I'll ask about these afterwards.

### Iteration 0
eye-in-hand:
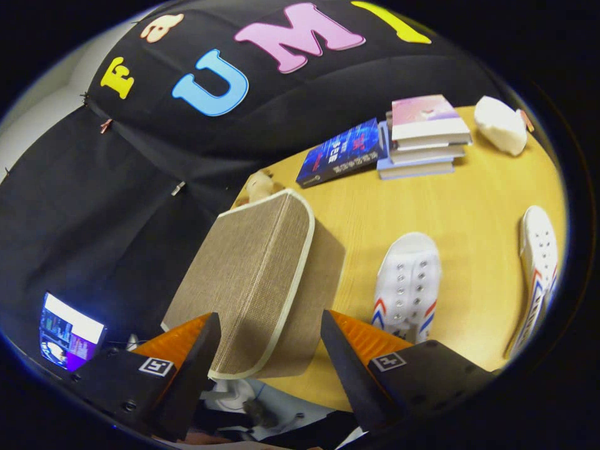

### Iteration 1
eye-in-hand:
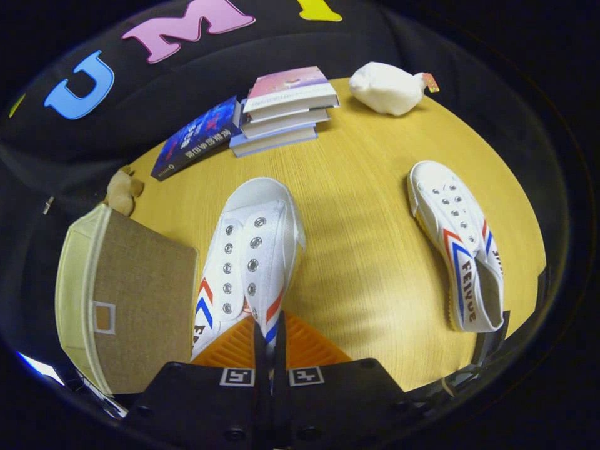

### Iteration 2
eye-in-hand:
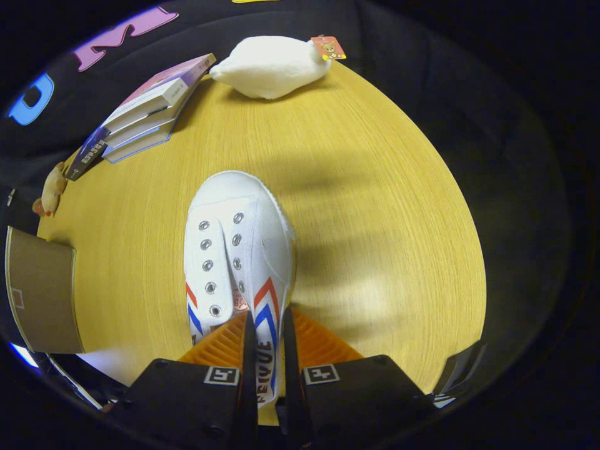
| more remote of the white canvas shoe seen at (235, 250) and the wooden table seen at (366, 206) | the wooden table |
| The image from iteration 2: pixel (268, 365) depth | 10.4 cm |
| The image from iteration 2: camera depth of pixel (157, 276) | 17.4 cm |
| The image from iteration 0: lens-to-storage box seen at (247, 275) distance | 19.8 cm |
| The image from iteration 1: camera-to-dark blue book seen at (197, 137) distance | 34.8 cm |
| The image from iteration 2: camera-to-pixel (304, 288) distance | 16.1 cm |
